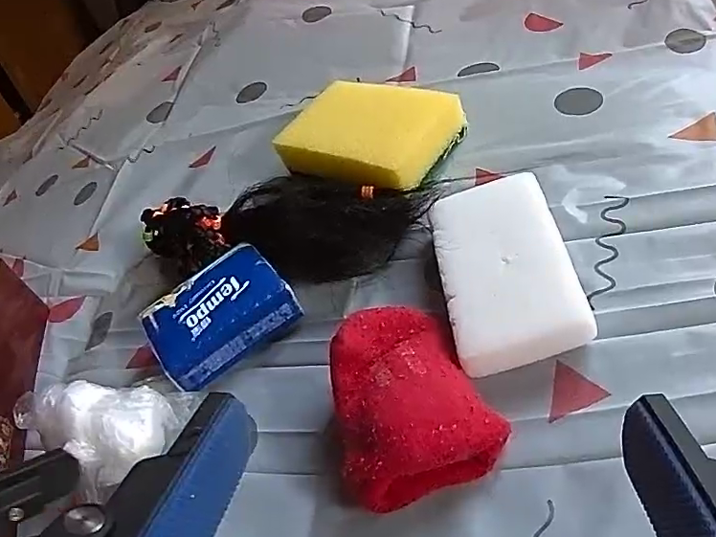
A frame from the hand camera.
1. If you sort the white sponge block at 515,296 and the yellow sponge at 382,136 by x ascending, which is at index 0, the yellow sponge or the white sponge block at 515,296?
the yellow sponge
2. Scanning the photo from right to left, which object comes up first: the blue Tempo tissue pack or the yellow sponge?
the yellow sponge
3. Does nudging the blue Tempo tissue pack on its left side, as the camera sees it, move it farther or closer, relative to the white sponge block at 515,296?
closer
